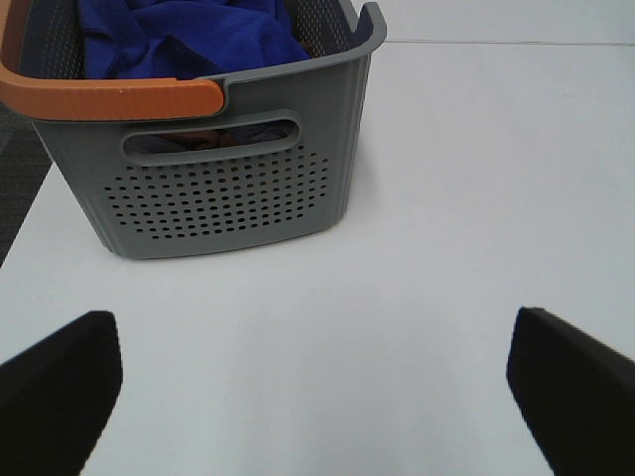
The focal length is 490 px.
[INFO] the grey perforated plastic basket at 223,198 fingertip range: 28.0 cm.
